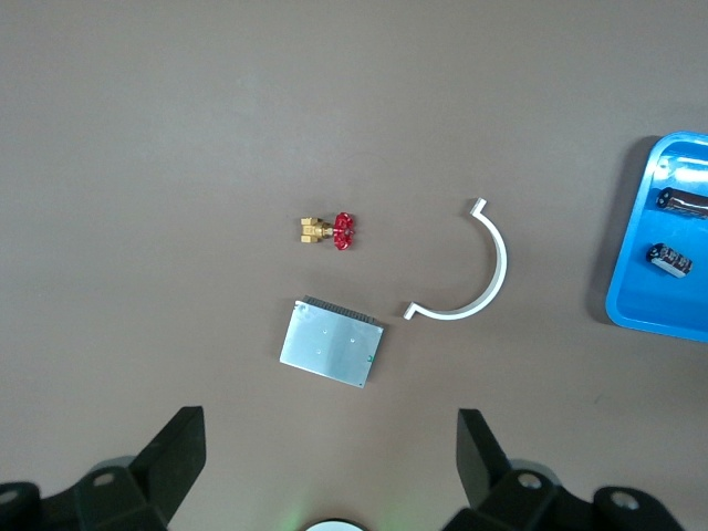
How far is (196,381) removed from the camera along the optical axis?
68.7cm

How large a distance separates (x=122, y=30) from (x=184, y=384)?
1.742ft

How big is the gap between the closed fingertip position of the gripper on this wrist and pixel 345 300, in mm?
480

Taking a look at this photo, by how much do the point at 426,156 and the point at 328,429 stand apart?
0.447 metres

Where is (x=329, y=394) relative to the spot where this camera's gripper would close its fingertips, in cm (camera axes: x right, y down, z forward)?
(-3.4, 13.3, 51.0)

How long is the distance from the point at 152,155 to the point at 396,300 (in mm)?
417

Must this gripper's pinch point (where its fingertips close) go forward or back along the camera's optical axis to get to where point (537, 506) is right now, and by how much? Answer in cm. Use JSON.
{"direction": "back", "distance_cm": 6.9}

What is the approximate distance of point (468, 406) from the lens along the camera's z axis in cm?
66.0

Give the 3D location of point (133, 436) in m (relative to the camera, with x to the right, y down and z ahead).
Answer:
(-0.377, 0.280, 0.715)

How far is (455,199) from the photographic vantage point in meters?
0.603

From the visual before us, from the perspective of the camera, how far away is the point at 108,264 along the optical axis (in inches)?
26.00

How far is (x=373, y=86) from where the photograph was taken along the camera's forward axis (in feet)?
1.912

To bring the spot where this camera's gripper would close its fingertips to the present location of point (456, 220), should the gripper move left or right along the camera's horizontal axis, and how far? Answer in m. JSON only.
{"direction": "right", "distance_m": 0.151}

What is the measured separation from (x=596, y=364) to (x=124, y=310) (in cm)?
72.9

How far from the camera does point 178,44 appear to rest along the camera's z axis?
0.592 metres

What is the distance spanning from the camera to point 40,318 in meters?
0.686

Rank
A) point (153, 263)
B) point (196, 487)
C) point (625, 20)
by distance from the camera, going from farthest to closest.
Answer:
point (196, 487) → point (153, 263) → point (625, 20)

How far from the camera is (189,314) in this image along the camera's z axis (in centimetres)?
66.7

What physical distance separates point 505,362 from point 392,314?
18.4cm

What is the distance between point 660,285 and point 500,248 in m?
0.240

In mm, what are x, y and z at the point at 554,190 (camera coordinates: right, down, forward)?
(273, -110, 590)

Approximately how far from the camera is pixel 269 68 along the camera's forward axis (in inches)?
23.16

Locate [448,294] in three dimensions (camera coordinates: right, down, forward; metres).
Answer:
(0.134, 0.036, 0.630)

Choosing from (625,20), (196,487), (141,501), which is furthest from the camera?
(196,487)

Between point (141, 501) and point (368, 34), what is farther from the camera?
point (368, 34)

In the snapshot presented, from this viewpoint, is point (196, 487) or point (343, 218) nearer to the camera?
point (343, 218)
